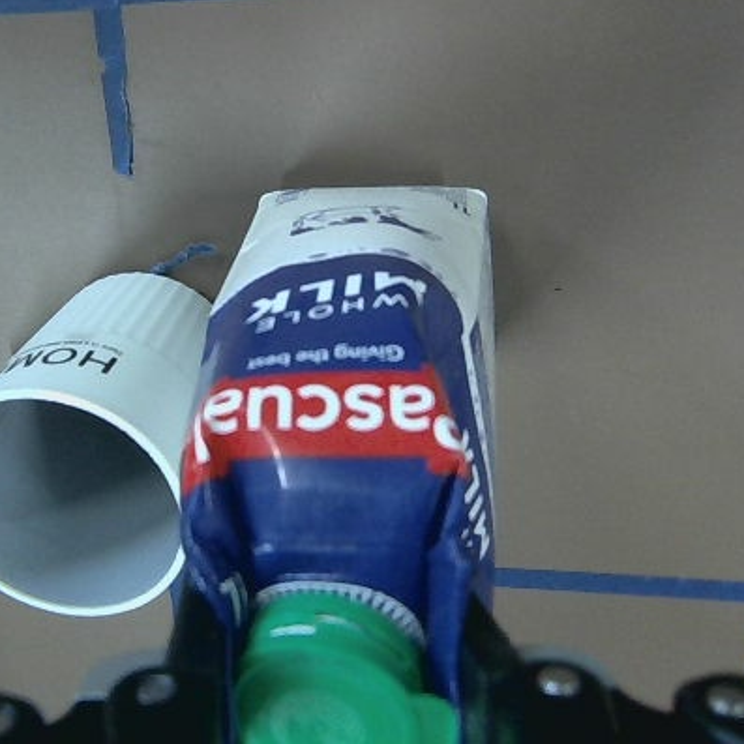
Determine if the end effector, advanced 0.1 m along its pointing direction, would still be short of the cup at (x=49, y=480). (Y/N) Y.
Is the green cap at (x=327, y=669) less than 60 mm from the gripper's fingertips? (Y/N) Y.
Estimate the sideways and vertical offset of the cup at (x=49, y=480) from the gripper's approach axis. Left by 0.088 m / down by 0.027 m.
